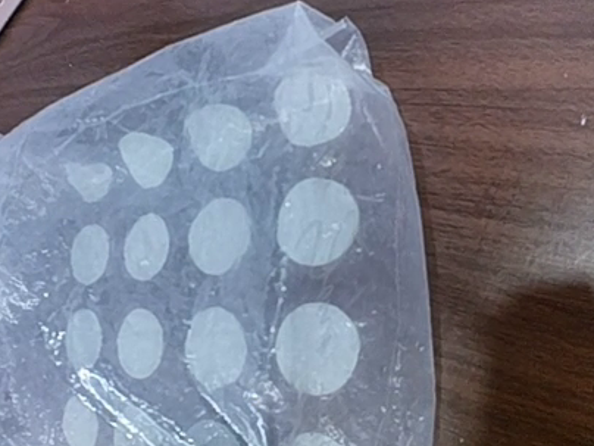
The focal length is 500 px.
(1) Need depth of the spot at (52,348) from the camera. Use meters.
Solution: about 0.196 m
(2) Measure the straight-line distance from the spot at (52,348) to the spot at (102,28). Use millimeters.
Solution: about 197 mm
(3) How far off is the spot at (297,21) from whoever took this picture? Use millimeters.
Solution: about 189 mm
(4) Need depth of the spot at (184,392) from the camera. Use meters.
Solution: about 0.162 m
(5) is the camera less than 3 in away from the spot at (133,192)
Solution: nope
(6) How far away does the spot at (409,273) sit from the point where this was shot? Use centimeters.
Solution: about 14.3 cm
